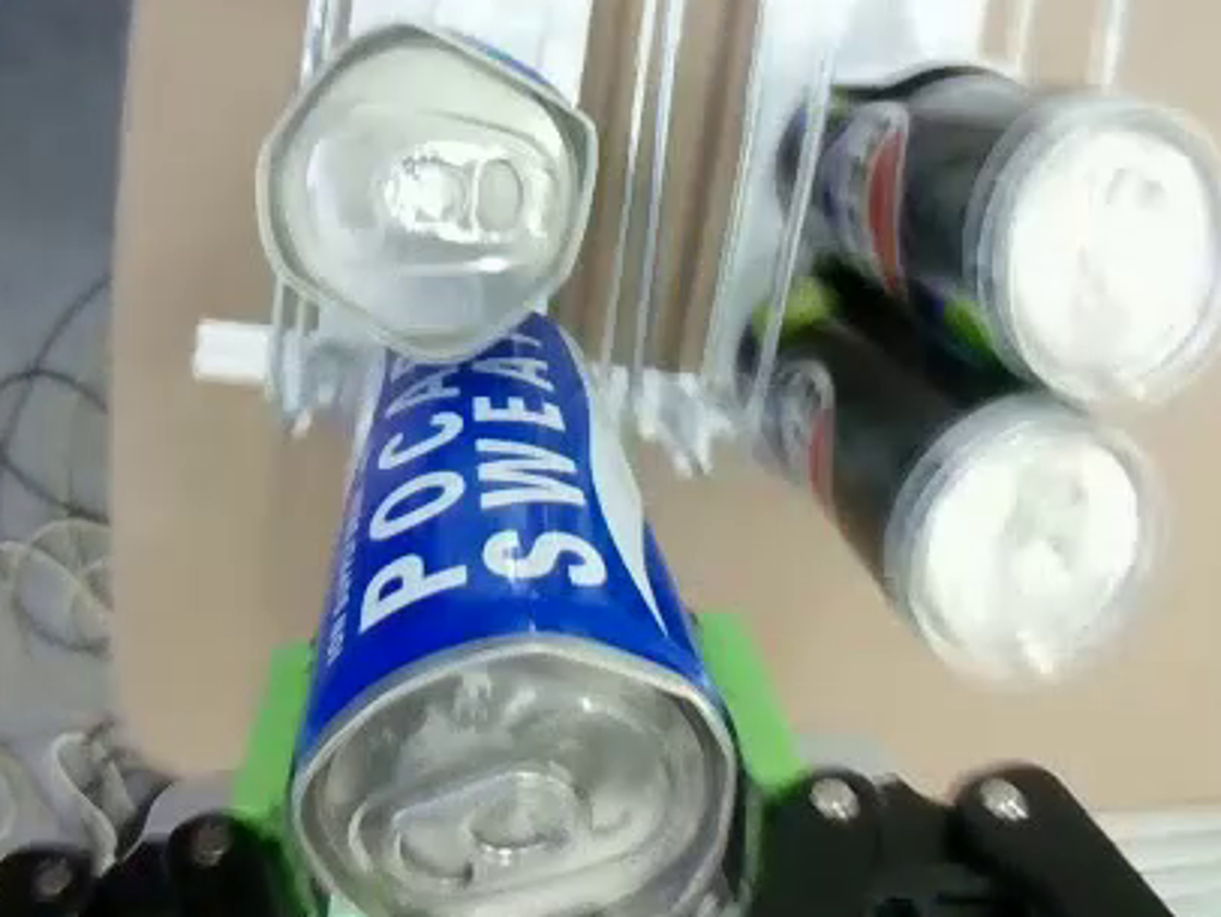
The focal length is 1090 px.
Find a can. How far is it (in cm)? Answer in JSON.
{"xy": [512, 789], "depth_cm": 10.7}
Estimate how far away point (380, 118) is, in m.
0.163
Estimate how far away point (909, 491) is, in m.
0.189
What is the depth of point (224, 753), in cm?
37.2
